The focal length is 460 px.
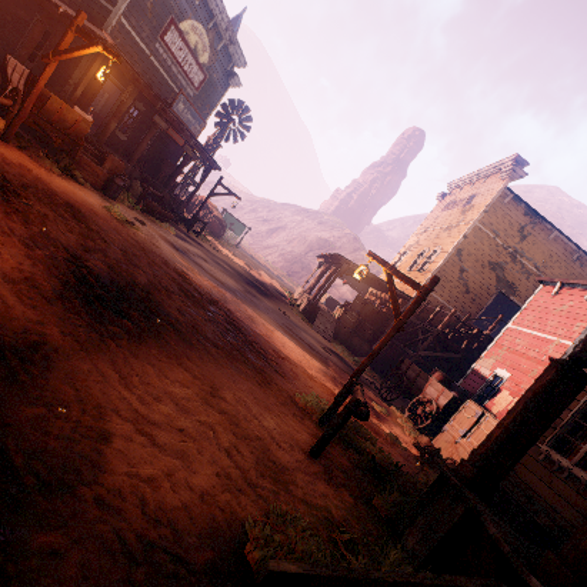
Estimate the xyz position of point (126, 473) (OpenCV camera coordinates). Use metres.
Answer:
(-1.10, 1.18, 2.85)

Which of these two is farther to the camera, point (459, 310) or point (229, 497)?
point (459, 310)

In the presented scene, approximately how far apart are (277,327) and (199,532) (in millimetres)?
11229

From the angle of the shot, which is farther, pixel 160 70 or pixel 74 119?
pixel 160 70

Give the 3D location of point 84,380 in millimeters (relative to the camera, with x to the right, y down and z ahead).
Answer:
(-1677, 710, 3548)

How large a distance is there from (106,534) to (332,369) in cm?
1197

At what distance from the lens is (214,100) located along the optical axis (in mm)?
25912

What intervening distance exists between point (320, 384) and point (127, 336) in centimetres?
604

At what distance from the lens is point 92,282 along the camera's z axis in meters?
5.88

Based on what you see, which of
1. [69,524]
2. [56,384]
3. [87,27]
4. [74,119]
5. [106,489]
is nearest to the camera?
[69,524]

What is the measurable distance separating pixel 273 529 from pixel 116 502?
139 cm

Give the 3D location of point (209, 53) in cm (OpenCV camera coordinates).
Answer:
(-411, -1136, 2273)

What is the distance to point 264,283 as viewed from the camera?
27.4 m

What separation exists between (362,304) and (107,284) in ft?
60.9

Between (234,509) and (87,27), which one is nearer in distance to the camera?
(234,509)

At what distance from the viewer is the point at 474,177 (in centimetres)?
2826

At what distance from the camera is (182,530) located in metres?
2.71

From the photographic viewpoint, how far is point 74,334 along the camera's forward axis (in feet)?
13.6

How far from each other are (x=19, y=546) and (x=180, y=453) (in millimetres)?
1688

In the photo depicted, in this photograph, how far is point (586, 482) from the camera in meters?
6.88

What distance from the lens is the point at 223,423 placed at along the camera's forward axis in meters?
4.64

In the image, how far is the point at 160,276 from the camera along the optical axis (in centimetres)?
911

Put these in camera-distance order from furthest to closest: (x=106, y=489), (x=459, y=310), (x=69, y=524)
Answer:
(x=459, y=310) → (x=106, y=489) → (x=69, y=524)
